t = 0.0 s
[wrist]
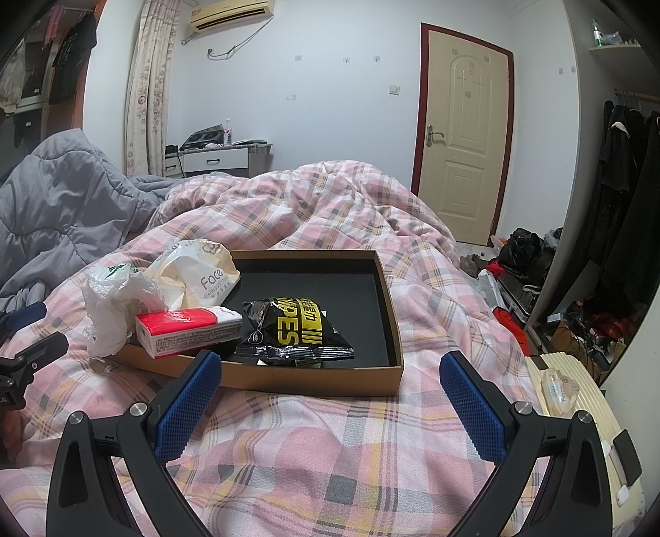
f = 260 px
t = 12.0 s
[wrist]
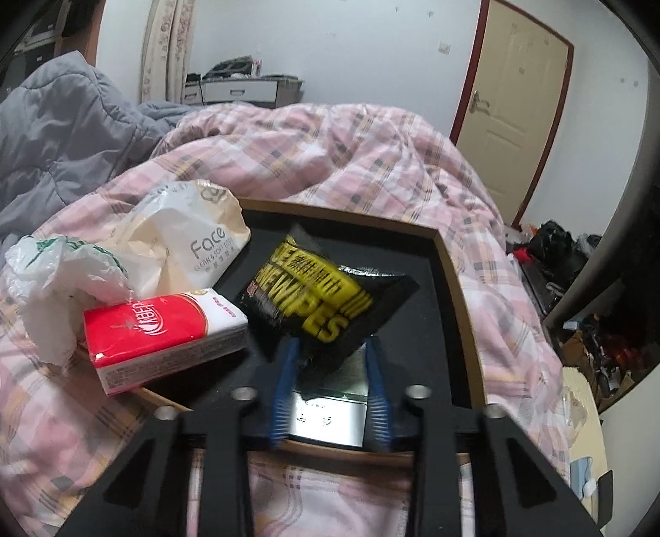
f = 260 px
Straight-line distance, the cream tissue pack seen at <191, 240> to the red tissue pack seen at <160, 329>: 3.8in.
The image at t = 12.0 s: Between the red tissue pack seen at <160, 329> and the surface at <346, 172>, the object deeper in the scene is the surface at <346, 172>.
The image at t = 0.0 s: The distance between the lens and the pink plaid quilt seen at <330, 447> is 4.8in.
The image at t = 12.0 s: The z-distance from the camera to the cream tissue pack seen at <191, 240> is 7.5in.
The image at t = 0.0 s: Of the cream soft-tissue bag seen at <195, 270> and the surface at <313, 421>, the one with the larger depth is the cream soft-tissue bag seen at <195, 270>.
